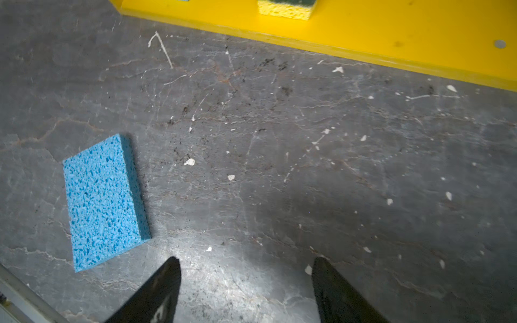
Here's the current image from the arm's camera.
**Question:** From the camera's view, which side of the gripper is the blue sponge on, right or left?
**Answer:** Left.

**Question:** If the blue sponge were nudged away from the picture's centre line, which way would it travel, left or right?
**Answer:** Left.

